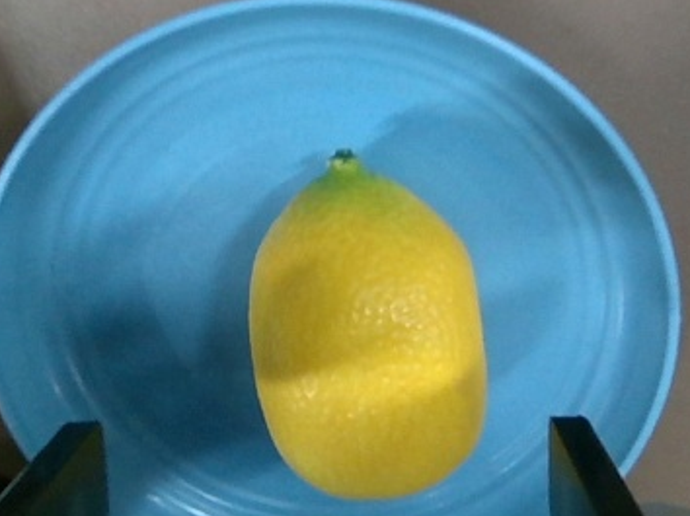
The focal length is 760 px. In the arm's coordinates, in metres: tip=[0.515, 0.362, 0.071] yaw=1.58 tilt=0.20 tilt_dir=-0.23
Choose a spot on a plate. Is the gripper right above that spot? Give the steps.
Plate: at (143, 189)
Where the gripper would land: (332, 405)
Error right in the picture ≈ -0.058 m
Error up in the picture ≈ 0.035 m
Picture right, in the arm's axes = (cos(yaw), sin(yaw)) = (cos(1.58), sin(1.58)) = (-0.009, 1.000)
Picture up, in the arm's axes = (-sin(yaw), cos(yaw)) = (-1.000, -0.009)
Move = error right · picture right + error up · picture up = -0.058 · (-0.009, 1.000) + 0.035 · (-1.000, -0.009) = (-0.034, -0.058) m
New position = tip + move = (0.515, 0.362) + (-0.034, -0.058) = (0.481, 0.304) m
Distance to move = √((-0.034)² + (-0.058)²) = 0.067 m
Lined up (within 0.02 m)? 0.067 ≥ 0.02, so no
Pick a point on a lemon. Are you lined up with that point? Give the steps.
Lemon: at (363, 293)
Where the gripper would land: (332, 405)
Error right in the picture ≈ 0.006 m
Error up in the picture ≈ 0.025 m
Picture right, in the arm's axes = (cos(yaw), sin(yaw)) = (cos(1.58), sin(1.58)) = (-0.009, 1.000)
Picture up, in the arm's axes = (-sin(yaw), cos(yaw)) = (-1.000, -0.009)
Move = error right · picture right + error up · picture up = 0.006 · (-0.009, 1.000) + 0.025 · (-1.000, -0.009) = (-0.025, 0.006) m
New position = tip + move = (0.515, 0.362) + (-0.025, 0.006) = (0.490, 0.368) m
Distance to move = √((-0.025)² + 0.006²) = 0.026 m
Lined up (within 0.02 m)? 0.026 ≥ 0.02, so no
